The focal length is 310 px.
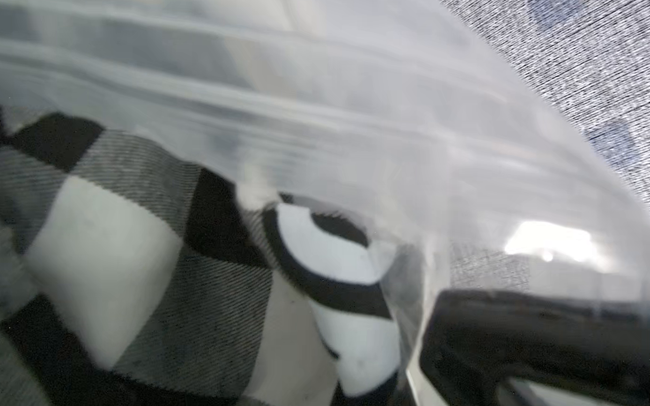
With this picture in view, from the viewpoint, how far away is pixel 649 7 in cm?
35.7

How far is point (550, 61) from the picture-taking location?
1.375 ft

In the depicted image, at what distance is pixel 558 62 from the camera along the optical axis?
41.4 cm

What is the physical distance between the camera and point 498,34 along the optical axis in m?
0.449

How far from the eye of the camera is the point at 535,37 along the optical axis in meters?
0.426
